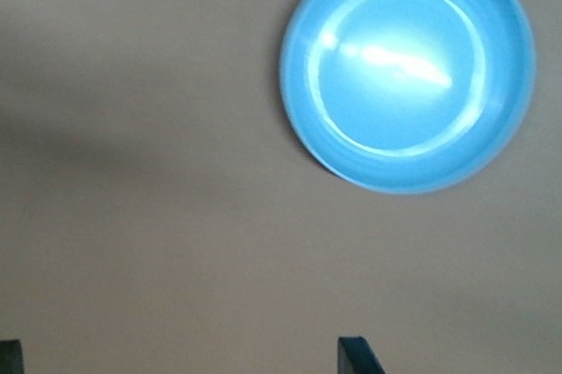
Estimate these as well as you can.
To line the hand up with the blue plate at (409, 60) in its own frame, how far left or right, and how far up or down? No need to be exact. Right by 17 cm, up by 10 cm.
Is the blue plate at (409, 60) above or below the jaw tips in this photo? Above.
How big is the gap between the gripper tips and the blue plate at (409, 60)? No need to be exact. About 35 cm.
